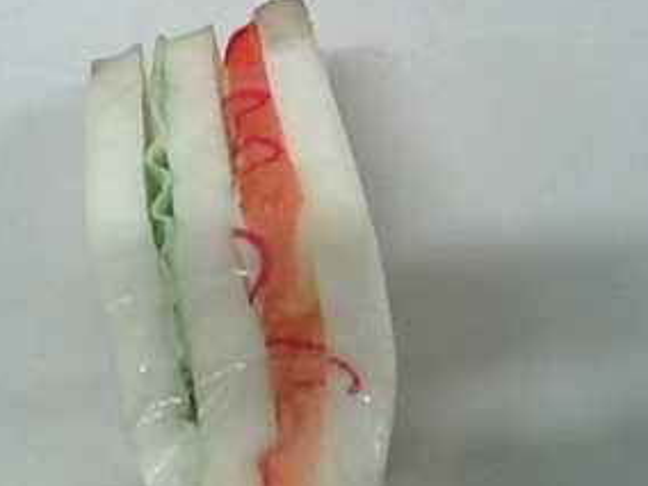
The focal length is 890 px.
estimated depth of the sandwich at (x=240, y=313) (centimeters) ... 14.1
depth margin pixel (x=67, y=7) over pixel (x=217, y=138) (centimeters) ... 6.2
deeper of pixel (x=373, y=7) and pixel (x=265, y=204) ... pixel (x=373, y=7)
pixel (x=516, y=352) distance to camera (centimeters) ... 23.7
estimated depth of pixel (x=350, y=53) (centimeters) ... 22.6
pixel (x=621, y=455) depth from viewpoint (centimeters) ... 24.2
